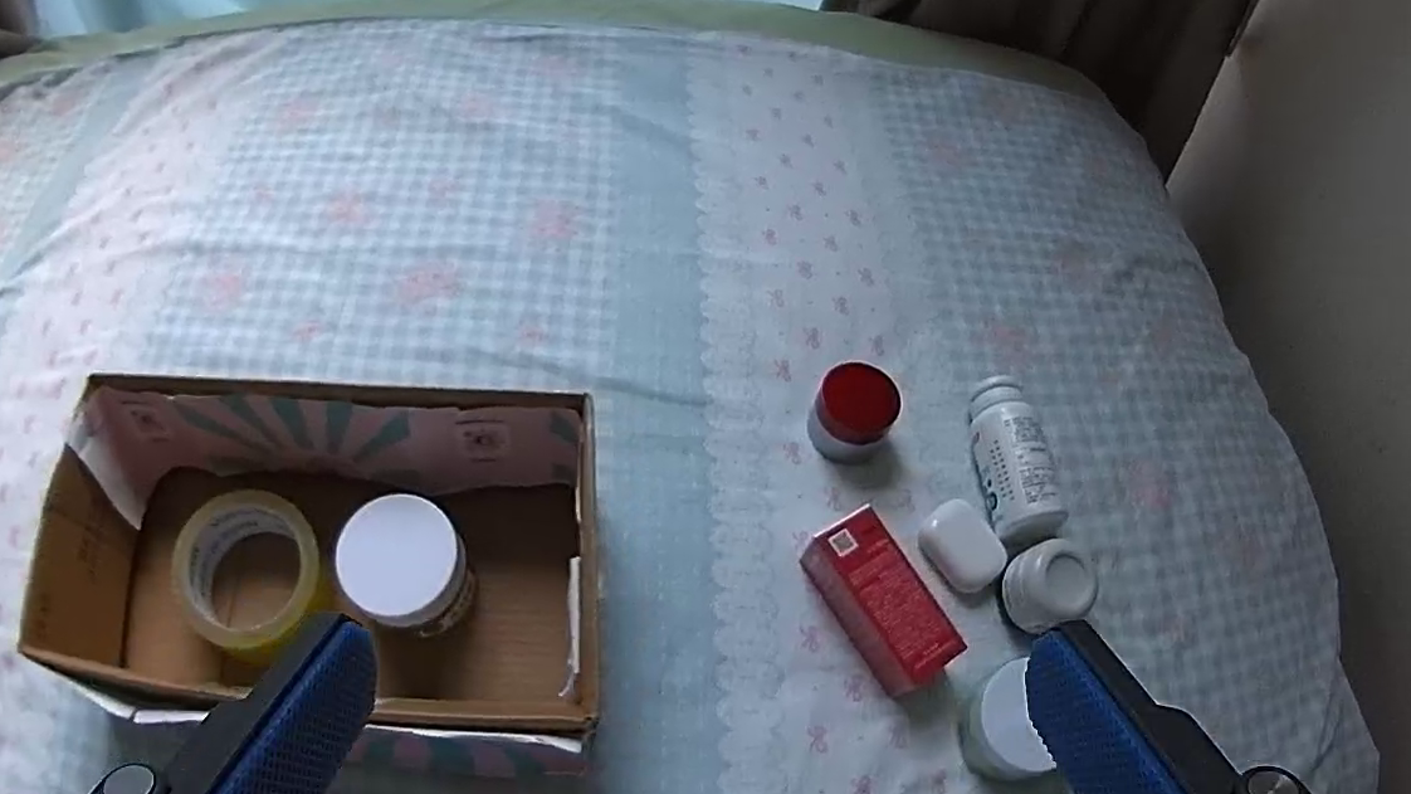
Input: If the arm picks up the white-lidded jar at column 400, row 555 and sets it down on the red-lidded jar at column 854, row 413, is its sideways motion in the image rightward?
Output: Yes.
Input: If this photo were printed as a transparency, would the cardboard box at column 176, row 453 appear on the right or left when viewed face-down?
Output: Right.
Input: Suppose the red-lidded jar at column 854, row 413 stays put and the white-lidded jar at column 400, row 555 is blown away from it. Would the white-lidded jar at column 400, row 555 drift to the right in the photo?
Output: No.
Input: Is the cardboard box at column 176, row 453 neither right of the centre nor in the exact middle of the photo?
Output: Yes.
